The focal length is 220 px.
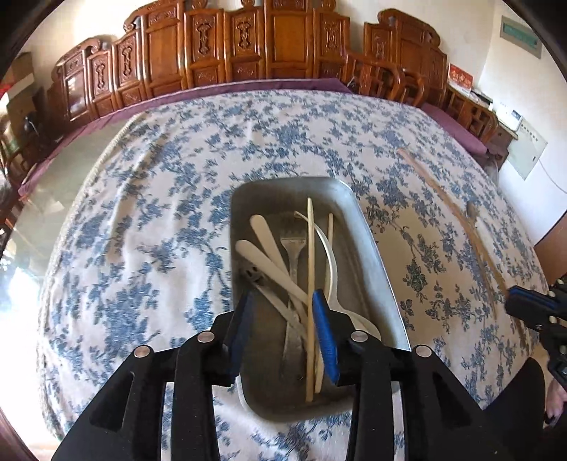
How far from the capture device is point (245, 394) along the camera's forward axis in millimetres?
112

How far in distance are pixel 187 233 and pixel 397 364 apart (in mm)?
243

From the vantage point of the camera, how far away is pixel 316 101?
1.611ft

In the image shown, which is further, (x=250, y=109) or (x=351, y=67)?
(x=351, y=67)

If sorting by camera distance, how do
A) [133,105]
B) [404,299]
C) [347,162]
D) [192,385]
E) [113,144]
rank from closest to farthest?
[192,385] → [404,299] → [347,162] → [113,144] → [133,105]

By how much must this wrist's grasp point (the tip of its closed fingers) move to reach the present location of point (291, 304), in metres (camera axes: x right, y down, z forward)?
(0.007, 0.023, 0.064)

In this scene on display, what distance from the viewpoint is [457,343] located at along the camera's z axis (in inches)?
6.73

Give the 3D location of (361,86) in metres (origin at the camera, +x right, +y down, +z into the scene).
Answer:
(0.394, -0.772, 0.837)

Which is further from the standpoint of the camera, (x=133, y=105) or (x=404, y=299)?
(x=133, y=105)

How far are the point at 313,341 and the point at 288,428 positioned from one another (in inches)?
3.36

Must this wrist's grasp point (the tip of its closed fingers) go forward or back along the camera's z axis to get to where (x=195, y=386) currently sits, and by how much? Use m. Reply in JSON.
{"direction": "back", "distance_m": 0.079}

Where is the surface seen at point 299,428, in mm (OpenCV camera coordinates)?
(14, 160, 135)

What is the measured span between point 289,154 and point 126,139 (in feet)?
1.333

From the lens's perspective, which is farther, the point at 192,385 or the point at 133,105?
the point at 133,105

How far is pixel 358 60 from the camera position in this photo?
31.20 inches

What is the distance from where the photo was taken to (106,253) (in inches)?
8.58

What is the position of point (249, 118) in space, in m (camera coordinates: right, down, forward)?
(-0.073, -0.263, 0.412)

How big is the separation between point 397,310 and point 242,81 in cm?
123.4

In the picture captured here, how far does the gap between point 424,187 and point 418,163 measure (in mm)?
80

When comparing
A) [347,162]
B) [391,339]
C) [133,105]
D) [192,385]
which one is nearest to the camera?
[192,385]

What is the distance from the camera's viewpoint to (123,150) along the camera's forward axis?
356 millimetres

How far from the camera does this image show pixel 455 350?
0.167 m

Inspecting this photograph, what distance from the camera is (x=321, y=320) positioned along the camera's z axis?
9.4 centimetres

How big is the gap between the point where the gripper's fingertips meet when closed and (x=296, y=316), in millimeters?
67

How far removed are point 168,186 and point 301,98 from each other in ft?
1.405

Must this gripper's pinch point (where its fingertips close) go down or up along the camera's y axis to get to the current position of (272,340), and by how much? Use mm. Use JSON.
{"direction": "down", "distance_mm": 53}

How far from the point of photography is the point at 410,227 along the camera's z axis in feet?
0.859
